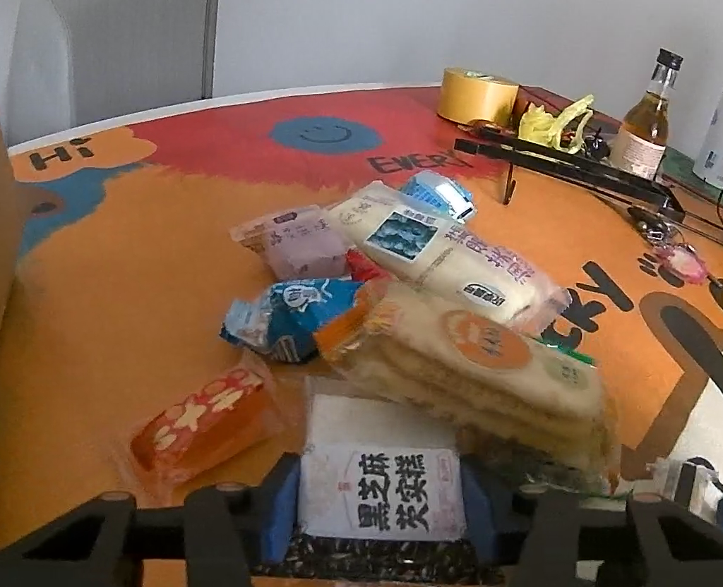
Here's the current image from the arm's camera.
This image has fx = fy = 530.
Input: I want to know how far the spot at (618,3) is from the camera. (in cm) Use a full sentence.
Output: The spot at (618,3) is at a depth of 68.3cm.
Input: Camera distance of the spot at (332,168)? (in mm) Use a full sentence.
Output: From the viewpoint of this photo, the spot at (332,168) is 375mm away.
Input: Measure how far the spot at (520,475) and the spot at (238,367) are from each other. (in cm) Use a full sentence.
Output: The actual distance between the spot at (520,475) and the spot at (238,367) is close to 9.8cm.
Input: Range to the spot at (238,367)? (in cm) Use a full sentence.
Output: The z-distance from the camera to the spot at (238,367) is 17.4cm.
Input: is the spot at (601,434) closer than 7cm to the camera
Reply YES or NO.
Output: NO
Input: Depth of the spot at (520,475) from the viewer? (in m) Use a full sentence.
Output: The spot at (520,475) is at a depth of 0.141m.
